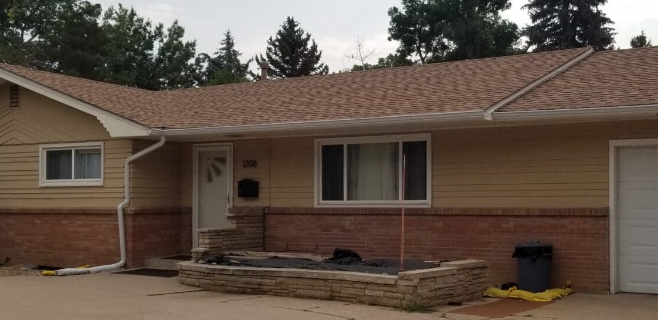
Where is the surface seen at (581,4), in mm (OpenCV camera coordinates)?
(14014, -8600, 44376)

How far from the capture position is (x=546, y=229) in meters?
11.9

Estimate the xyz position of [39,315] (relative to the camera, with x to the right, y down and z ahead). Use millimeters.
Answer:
(-3539, 1911, 10135)

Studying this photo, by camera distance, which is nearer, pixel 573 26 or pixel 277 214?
pixel 277 214

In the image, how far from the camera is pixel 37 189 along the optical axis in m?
16.9

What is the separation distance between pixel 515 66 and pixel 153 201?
24.3 feet

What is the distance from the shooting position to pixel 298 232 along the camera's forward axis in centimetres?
1456

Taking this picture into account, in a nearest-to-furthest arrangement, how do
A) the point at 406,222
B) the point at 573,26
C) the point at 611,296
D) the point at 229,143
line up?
the point at 611,296
the point at 406,222
the point at 229,143
the point at 573,26

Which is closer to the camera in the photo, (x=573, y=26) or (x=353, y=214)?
(x=353, y=214)

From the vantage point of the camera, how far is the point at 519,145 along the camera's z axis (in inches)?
481

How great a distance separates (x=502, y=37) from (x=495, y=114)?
30.9m

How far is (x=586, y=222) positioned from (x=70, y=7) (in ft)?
156

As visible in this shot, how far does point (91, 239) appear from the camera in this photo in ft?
52.3

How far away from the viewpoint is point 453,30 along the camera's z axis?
135 ft

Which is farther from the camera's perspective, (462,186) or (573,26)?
(573,26)

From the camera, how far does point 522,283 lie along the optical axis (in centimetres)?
1150

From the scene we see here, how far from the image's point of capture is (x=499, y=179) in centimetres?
1236

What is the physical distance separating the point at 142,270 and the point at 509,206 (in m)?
7.02

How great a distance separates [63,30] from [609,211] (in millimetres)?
41056

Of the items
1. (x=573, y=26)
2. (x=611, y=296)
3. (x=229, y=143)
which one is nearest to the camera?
(x=611, y=296)

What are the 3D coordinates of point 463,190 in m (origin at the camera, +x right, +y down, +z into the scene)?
(2.15, 0.49, 12.76)

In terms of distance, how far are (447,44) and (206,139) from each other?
2855 centimetres

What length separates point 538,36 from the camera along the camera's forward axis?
44727 mm
